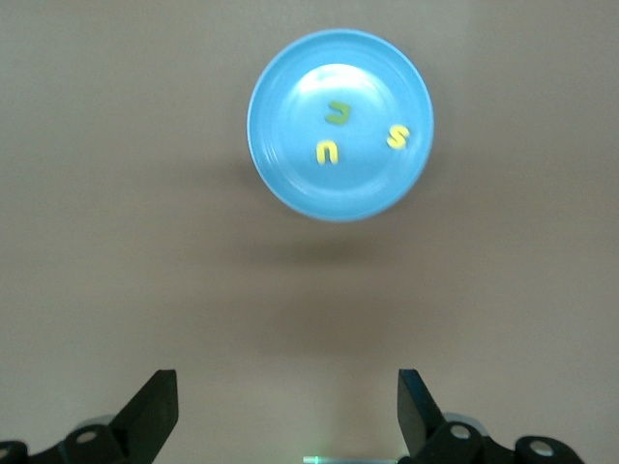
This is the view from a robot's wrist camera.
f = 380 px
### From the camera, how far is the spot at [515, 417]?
56.0 centimeters

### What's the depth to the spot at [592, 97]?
39.5 centimeters

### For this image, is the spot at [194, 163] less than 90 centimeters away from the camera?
yep

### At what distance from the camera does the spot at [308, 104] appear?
40.2 centimeters

